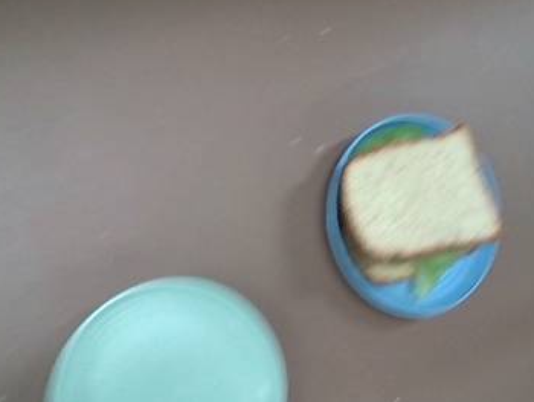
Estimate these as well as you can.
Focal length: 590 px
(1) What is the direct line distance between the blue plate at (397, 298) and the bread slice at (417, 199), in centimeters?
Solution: 10.3cm.
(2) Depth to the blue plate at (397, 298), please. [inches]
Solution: 23.3in.
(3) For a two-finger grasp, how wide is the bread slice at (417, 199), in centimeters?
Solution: 14.1cm.
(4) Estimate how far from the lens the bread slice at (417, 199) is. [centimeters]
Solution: 56.0cm.
